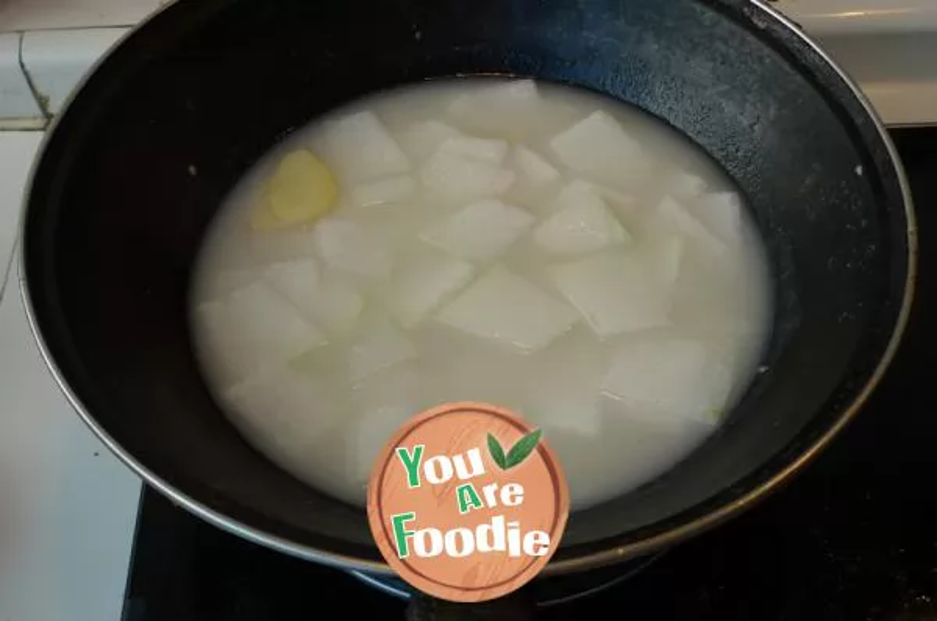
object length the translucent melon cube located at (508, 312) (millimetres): 47
